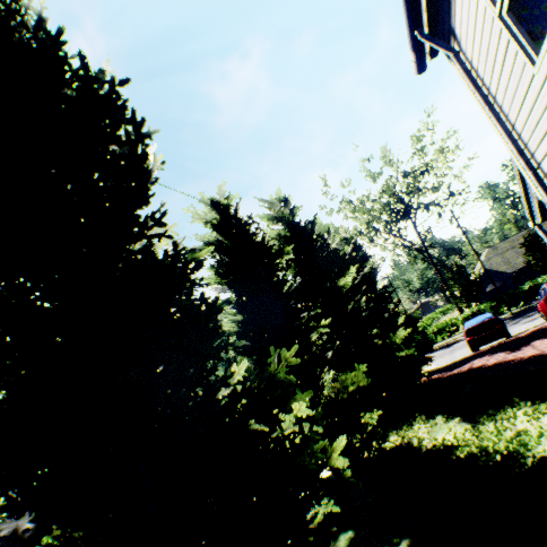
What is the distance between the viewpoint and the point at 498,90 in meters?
4.78

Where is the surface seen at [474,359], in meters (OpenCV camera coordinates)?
(7.79, 3.36, 13.26)

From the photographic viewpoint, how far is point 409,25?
220 inches

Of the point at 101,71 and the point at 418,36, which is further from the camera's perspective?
the point at 418,36

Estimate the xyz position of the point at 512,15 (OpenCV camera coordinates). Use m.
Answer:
(2.65, -2.84, 3.83)

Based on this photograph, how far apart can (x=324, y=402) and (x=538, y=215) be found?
701 centimetres

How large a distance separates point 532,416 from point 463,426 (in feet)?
6.00

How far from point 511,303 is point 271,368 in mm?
39496

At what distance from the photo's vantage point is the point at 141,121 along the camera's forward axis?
574 cm

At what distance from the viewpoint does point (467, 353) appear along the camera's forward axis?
24.5m

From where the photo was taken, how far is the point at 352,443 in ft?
31.8

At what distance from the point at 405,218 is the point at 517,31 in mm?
40174

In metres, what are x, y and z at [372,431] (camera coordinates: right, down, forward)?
(2.68, 4.23, 9.39)

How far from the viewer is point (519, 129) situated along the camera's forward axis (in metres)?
4.78

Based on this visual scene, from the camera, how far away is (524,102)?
13.9 ft

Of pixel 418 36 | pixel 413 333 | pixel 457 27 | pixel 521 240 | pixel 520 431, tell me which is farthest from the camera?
pixel 521 240

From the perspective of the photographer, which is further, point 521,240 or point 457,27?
point 521,240

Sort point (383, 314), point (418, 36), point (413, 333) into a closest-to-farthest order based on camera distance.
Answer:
point (418, 36), point (413, 333), point (383, 314)

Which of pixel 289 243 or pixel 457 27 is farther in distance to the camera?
pixel 289 243

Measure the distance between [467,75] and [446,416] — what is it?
7.97 meters

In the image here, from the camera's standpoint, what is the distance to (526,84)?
158 inches

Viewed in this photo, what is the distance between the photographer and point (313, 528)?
4690mm

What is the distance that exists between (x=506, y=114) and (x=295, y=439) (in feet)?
19.1
